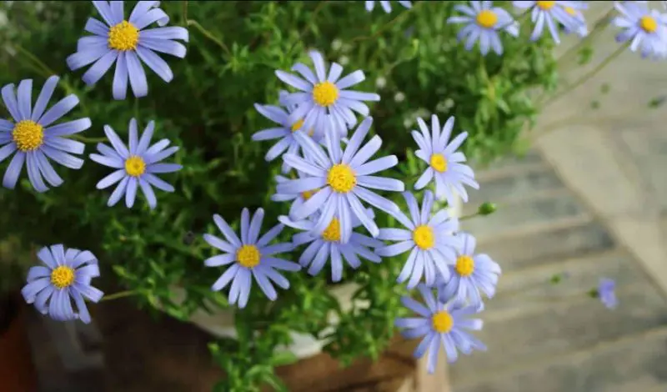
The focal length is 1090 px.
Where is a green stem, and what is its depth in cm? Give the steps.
Position in the image: (589, 74)
Opposite edges: (542, 108), (629, 44)
Apparent size = sqrt((629 - 542)^2 + (108 - 44)^2) = 108 px
Physical size ≈ 4.4 cm
Distance from the camera = focal length * physical size / apparent size = 1090 * 4.4 / 108 = 44.4 cm
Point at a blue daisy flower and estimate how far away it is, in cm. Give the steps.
Position in the image: (341, 180)
Opposite edges: (279, 183), (404, 185)
Apparent size = sqrt((404 - 279)^2 + (185 - 183)^2) = 125 px
Physical size ≈ 3.6 cm
Distance from the camera = focal length * physical size / apparent size = 1090 * 3.6 / 125 = 31.4 cm
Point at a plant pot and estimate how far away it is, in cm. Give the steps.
Position in the image: (299, 340)
Opposite edges: (209, 333), (459, 215)
Apparent size = sqrt((459 - 209)^2 + (333 - 215)^2) = 276 px
Physical size ≈ 10.3 cm
Distance from the camera = focal length * physical size / apparent size = 1090 * 10.3 / 276 = 40.7 cm
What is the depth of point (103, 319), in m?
0.440
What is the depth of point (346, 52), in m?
0.419
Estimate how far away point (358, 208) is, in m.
0.312
